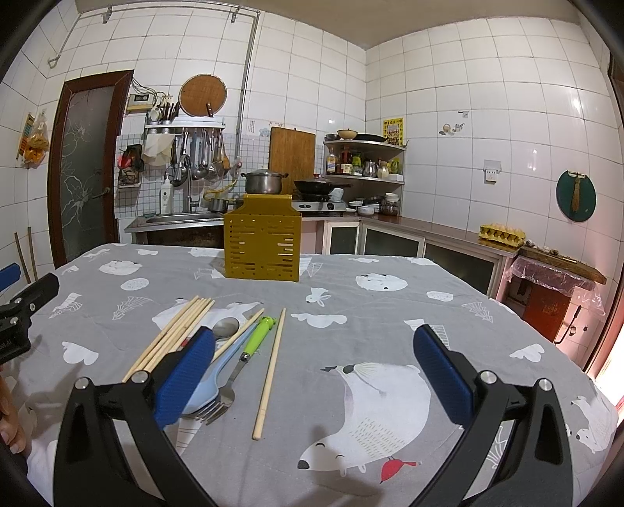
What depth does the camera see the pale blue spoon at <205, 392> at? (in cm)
Approximately 18.3 cm.
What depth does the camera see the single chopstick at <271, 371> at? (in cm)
Approximately 22.5 cm.
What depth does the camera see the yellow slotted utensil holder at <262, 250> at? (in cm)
Approximately 46.1 cm.
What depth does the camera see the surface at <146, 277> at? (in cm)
Approximately 41.6 cm.
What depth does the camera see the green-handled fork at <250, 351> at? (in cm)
Approximately 25.1 cm.
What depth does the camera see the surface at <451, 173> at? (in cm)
Approximately 161.8 cm.
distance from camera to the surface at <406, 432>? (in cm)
Approximately 15.2 cm.
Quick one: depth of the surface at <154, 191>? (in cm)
Approximately 139.4 cm.
